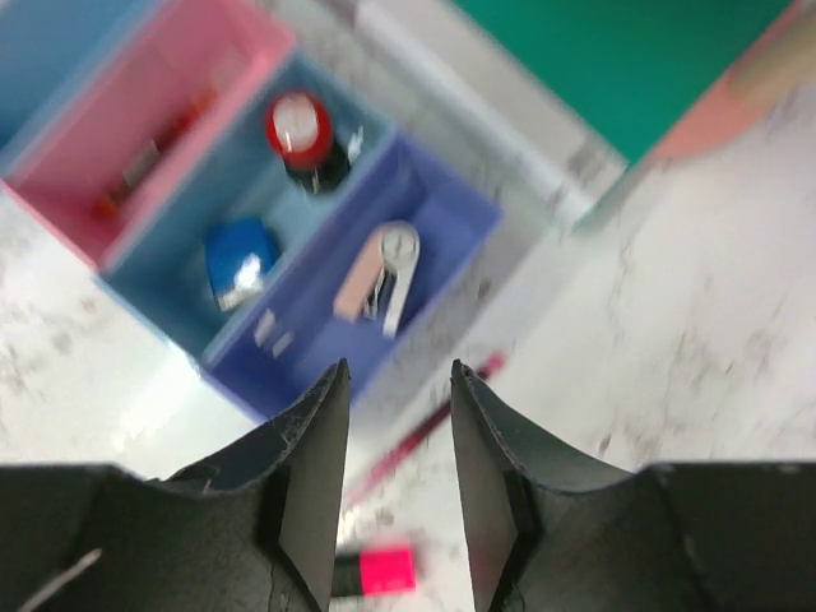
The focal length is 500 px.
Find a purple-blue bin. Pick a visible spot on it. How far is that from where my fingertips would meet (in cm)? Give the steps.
Where the fingertips would meet: pixel (399, 376), depth ≈ 14.9 cm
Purple-blue bin: pixel (276, 353), depth ≈ 32.8 cm
Ahead = object depth - fingertip depth = 32.8 - 14.9 = 17.9 cm
Right of the fingertips ≈ -8.3 cm
Down from the fingertips ≈ 1.0 cm
Straight-line distance = √(ahead² + right² + down²) = √(17.9² + (-8.3)² + 1.0²) = 19.8 cm
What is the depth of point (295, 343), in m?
0.330
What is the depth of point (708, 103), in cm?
31.1
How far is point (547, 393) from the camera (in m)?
0.328
